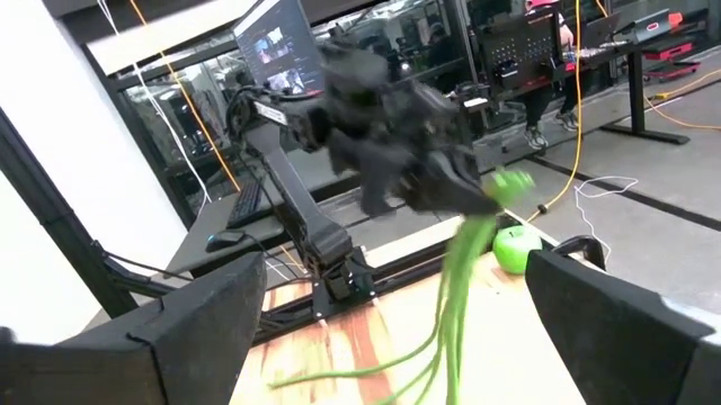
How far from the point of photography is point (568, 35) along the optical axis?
7.620 ft

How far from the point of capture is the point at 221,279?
0.273 feet

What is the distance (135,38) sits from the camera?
9.979ft

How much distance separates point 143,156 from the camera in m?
3.29

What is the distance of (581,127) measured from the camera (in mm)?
3348

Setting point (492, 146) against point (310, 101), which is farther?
point (492, 146)

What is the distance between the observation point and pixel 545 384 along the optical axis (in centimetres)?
44.1

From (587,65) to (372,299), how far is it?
2.39 metres

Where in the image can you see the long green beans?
[452,286]

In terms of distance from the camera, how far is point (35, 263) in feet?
8.12

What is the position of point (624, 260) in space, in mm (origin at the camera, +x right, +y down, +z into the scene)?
(1251, 286, 1755)

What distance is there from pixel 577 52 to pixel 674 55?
8.778 ft

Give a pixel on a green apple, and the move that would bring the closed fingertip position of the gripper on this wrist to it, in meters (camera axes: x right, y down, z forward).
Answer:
(513, 250), offset (0.235, 0.063, 0.503)

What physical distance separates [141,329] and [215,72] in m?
3.71

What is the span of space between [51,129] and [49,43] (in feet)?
2.37

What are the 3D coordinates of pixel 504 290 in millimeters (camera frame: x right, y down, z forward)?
(230, 149, 610)

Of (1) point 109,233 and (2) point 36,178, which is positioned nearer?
(2) point 36,178

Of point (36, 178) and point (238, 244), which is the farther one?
point (238, 244)

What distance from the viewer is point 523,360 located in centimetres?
47.9
